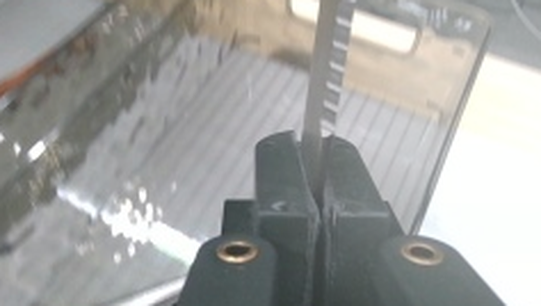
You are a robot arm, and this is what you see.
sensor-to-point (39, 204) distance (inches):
8.7
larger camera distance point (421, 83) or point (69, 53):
point (421, 83)
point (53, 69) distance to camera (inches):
9.4
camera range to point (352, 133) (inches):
12.0
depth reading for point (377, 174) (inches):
11.4
